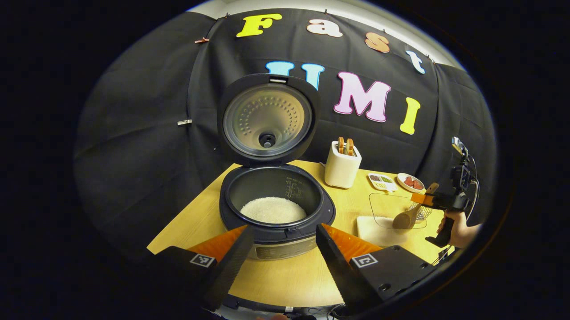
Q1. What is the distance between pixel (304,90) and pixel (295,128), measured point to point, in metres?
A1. 0.117

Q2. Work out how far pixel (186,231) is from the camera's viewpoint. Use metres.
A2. 0.288

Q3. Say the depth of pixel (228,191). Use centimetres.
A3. 26.8

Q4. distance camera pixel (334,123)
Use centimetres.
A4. 74.5

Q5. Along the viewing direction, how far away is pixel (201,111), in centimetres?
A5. 74.2

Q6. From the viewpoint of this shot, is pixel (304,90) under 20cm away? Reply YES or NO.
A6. NO

